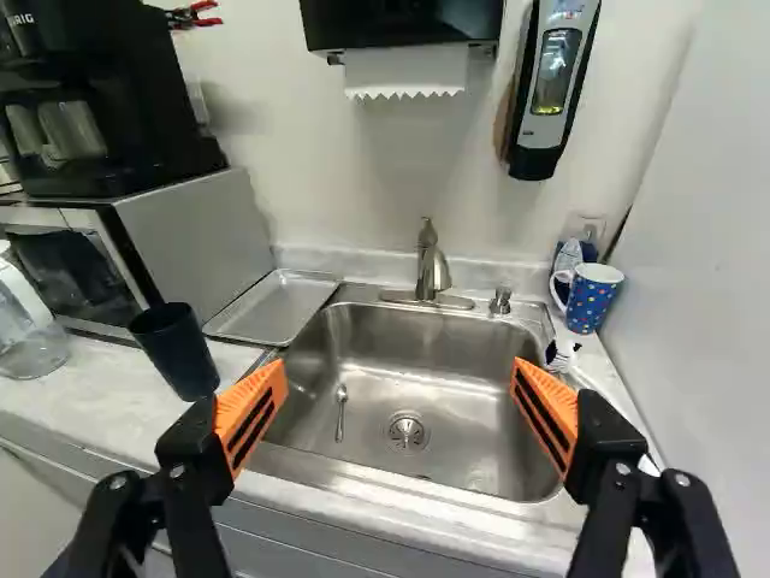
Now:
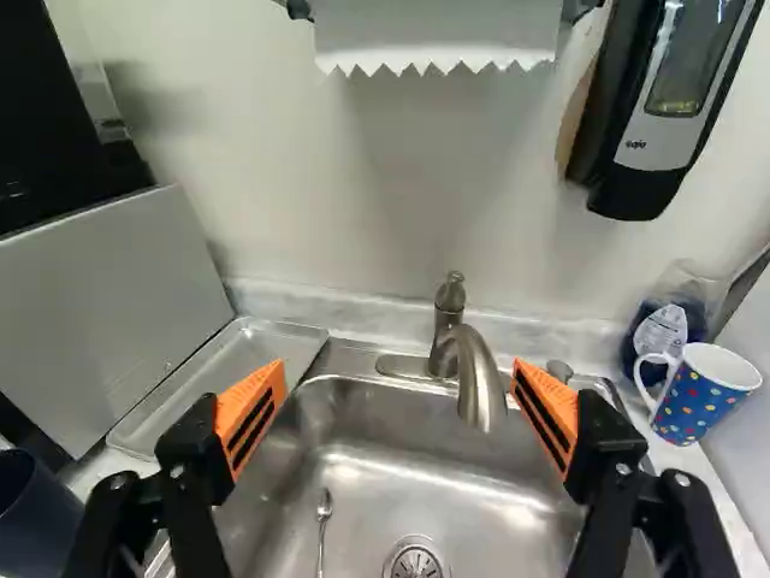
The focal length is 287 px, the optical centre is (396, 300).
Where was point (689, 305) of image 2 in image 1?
[588, 242]
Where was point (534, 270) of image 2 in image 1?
[487, 224]
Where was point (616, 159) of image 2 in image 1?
[518, 142]
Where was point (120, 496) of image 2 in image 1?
on the gripper
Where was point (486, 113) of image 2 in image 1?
[447, 117]
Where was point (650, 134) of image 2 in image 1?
[535, 126]
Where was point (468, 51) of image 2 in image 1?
[424, 86]
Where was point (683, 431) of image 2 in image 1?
[581, 321]
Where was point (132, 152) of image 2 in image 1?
[216, 144]
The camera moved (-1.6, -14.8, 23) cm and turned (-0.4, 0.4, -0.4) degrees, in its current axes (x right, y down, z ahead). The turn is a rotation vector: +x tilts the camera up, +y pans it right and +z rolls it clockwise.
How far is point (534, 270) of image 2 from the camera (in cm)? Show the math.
In image 1: (487, 224)
Lens distortion: small
Without the rotation = (487, 224) rotated by (0.4, -0.4, 0.4) degrees = (486, 223)
Disparity in x = 486 - 534 = -48 px
Pixels from centre = 486 - 396 = 90 px
Depth = (focal length * move right - pixels from centre * move ahead) / disparity = (287 * (-1.6) - 90 * 23) / (-48) = (-459.2 - 2070) / (-48) = -2529.2 / (-48) = 52.7 cm
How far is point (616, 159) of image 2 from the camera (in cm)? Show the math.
In image 1: (518, 142)
Lens distortion: small
Without the rotation = (518, 142) rotated by (0.4, -0.4, 0.4) degrees = (517, 141)
Disparity in x = 517 - 616 = -99 px
Pixels from centre = 517 - 396 = 121 px
Depth = (focal length * move right - pixels from centre * move ahead) / disparity = (287 * (-1.6) - 121 * 23) / (-99) = (-459.2 - 2783) / (-99) = -3242.2 / (-99) = 32.7 cm
